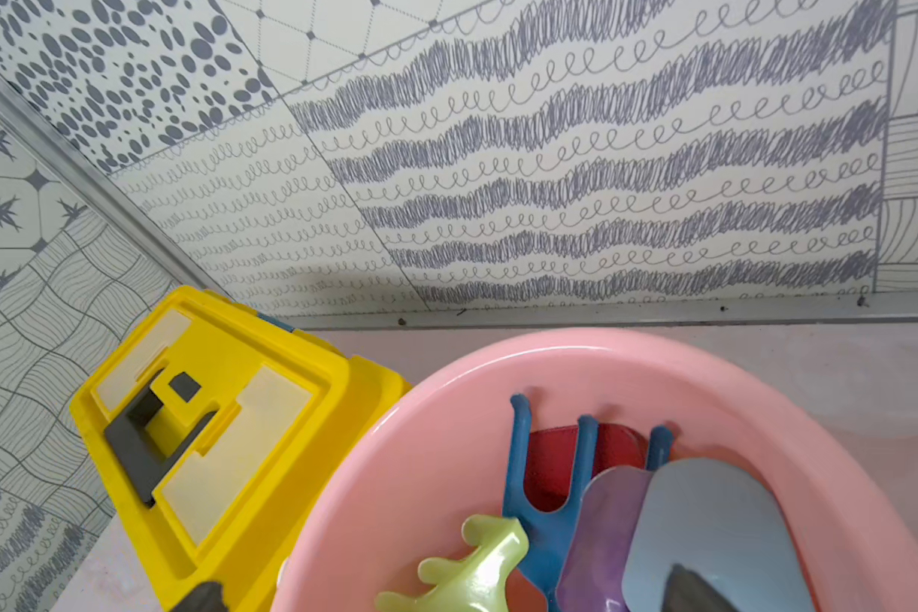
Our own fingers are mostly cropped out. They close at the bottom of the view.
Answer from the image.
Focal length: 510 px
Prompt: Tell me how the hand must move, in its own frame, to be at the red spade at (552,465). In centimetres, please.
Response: The TCP reaches the red spade at (552,465) after a tool-frame translation of 5.4 cm right, 8.5 cm down and 13.1 cm forward.

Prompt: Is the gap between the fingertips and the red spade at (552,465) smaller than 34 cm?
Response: Yes.

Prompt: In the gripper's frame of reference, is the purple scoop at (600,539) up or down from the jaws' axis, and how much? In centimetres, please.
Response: For the arm to point straight at the purple scoop at (600,539), its up/down shift in the end effector's frame is 8.3 cm down.

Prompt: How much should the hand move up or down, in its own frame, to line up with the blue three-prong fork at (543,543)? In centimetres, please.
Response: Move 11.2 cm down.

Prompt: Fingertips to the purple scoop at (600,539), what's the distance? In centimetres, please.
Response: Around 13.8 cm to the purple scoop at (600,539).

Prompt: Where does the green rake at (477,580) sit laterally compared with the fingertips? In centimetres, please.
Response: 1.6 cm right or so.

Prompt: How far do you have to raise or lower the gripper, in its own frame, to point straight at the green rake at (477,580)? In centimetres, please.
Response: The TCP, moving up or down in gripper coordinates to center on the green rake at (477,580), needs to go 12.0 cm down.

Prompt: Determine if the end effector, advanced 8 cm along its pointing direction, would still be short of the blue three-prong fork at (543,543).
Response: Yes.

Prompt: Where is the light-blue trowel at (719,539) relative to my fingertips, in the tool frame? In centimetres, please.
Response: It's 10.1 cm right, 6.3 cm down and 7.0 cm forward.

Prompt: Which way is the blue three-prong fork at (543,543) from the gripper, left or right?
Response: Looks like right.

